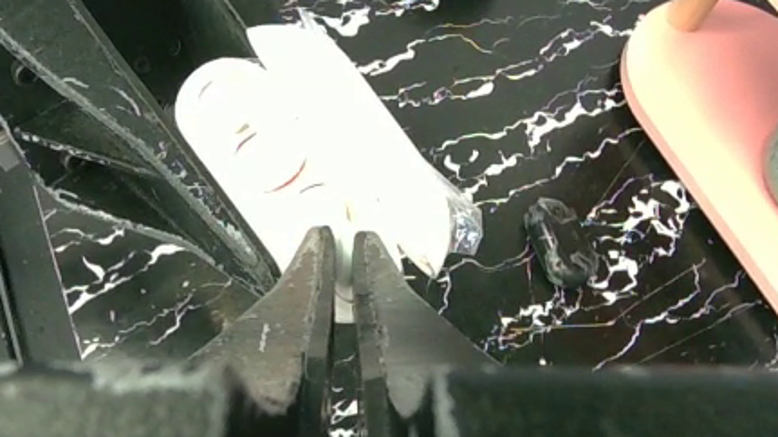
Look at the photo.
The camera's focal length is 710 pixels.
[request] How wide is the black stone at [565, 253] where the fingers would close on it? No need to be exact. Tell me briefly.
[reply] The width across the black stone at [565, 253] works out to 0.04m.
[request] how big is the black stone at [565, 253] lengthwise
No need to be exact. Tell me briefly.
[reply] A ruler laid along the black stone at [565, 253] would read about 0.07m.
